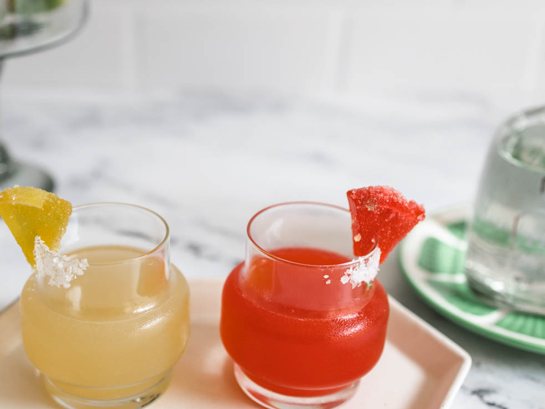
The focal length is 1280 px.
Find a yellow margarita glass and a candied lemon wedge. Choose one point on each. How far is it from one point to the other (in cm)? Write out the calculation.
Yellow margarita glass: at (102, 305), depth ~ 60.3 cm
Candied lemon wedge: at (34, 217), depth ~ 59.2 cm
Gap across the image ~ 5.2 cm
Depth gap = 60.3 - 59.2 = 1.1 cm
Total distance = sqrt(gap across the image**2 + depth gap**2) = sqrt(5.2**2 + 1.1**2) = 5.3 cm
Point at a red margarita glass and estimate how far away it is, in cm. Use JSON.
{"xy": [302, 310], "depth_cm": 60.2}
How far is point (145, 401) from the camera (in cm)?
62.5
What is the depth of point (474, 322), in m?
0.695
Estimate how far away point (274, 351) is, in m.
0.603
